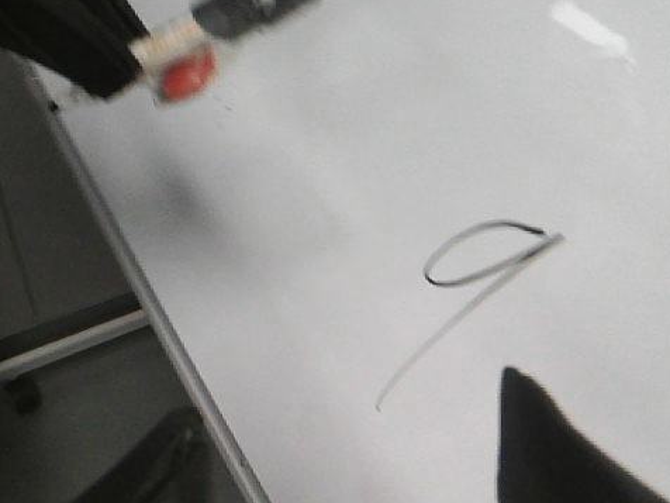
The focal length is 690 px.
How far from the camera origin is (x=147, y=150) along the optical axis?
58.0 cm

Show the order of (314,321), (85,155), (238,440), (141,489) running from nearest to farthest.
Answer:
(141,489), (314,321), (238,440), (85,155)

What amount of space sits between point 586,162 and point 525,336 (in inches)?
3.53

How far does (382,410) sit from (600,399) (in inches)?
5.03

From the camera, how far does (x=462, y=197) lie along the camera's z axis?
1.239 feet

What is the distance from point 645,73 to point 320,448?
0.909ft

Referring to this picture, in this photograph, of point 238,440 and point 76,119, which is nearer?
point 238,440

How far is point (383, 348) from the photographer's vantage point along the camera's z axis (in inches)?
15.91

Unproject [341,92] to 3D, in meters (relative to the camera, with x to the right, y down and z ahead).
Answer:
(0.004, -0.101, 0.442)

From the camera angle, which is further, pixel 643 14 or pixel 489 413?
pixel 489 413

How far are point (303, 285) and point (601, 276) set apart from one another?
0.633 feet

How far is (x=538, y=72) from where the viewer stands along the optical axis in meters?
0.355

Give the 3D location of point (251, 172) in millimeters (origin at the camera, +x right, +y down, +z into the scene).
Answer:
(-59, -56, 494)

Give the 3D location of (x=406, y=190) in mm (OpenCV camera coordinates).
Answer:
(41, -35, 403)

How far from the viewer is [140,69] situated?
10.71 inches

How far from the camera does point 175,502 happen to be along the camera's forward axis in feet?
0.291

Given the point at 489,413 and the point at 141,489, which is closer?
the point at 141,489

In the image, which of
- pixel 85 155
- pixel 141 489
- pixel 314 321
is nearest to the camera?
pixel 141 489

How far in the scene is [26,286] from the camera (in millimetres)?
1108

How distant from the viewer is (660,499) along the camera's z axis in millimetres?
78

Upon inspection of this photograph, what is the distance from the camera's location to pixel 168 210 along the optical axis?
55.5 centimetres

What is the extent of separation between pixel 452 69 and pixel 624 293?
0.511ft

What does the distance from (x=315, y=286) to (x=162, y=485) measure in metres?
0.358
